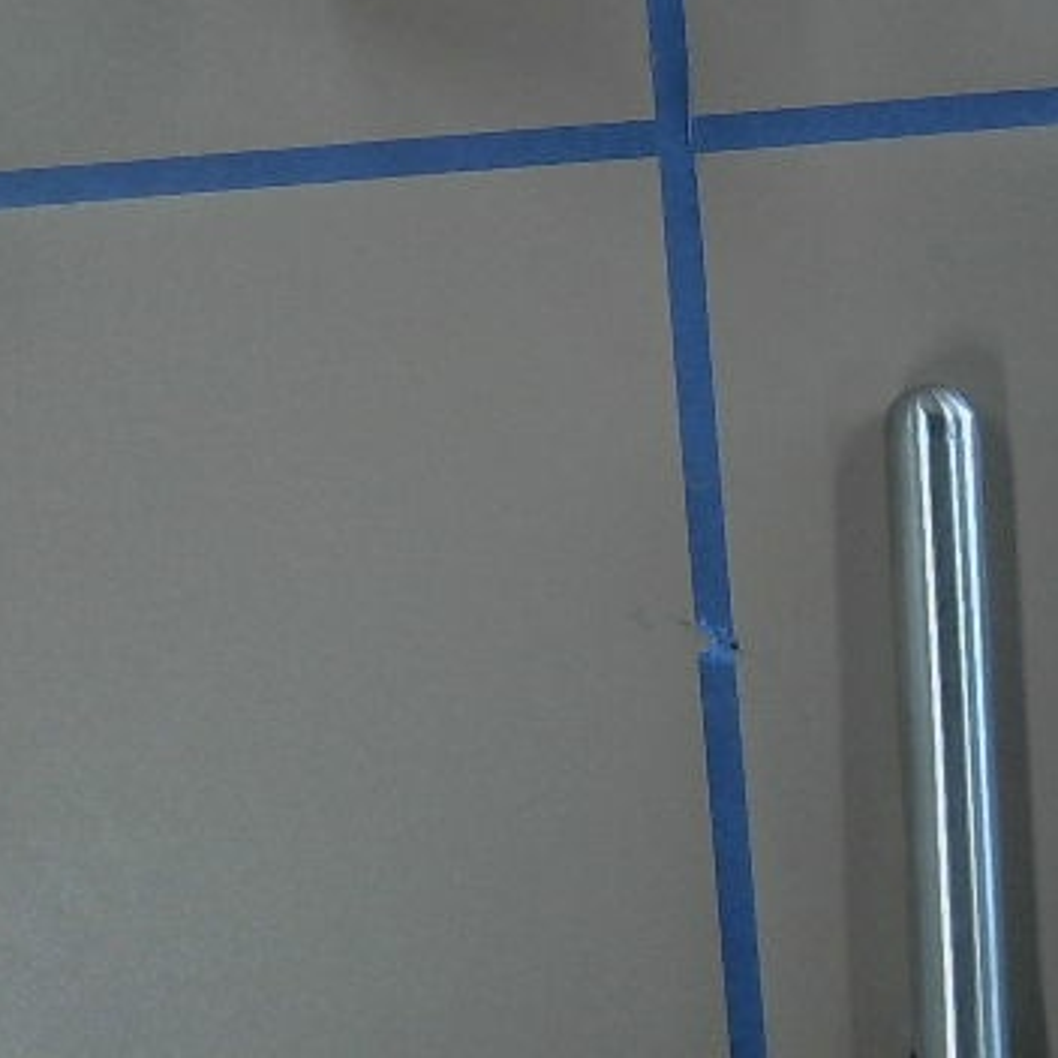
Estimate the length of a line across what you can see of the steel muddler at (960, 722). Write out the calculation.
Real size ≈ 2.2 cm
Endpoints: (907, 725), (994, 721)
Apparent size = sqrt((994 - 907)^2 + (725 - 721)^2) = 87 px
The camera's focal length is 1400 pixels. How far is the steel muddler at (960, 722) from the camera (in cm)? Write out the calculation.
Depth = focal length * real size / apparent size = 1400 * 2.2 / 87 = 35.4 cm
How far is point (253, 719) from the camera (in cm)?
37.6
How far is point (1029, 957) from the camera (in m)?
0.377
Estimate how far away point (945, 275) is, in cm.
37.2
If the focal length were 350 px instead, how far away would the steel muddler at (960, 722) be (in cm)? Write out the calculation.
Depth = focal length * real size / apparent size = 350 * 2.2 / 87 = 8.9 cm
